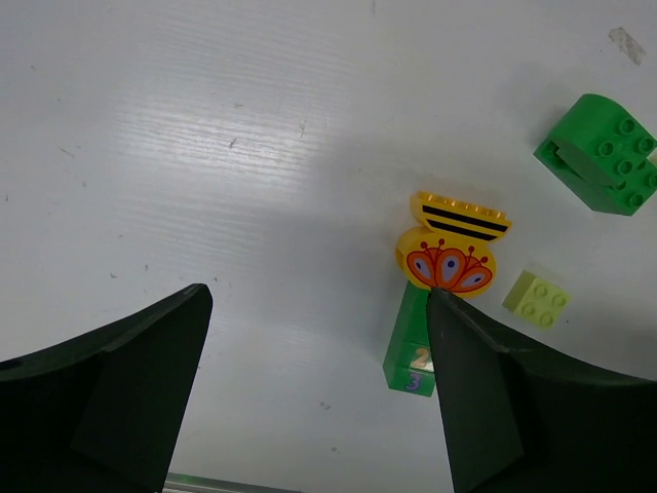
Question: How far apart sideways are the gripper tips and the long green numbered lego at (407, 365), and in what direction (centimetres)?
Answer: Looks like 6.1 centimetres right.

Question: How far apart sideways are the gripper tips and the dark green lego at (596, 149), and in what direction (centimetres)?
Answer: Looks like 15.7 centimetres right.

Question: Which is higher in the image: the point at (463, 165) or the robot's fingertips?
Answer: The point at (463, 165) is higher in the image.

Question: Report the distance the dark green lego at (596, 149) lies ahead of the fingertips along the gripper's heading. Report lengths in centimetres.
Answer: 10.6 centimetres.

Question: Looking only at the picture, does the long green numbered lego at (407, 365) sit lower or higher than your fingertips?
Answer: In the picture, the long green numbered lego at (407, 365) appears lower than the fingertips.

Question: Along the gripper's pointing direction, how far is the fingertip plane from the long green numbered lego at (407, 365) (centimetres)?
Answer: Still 3.5 centimetres.

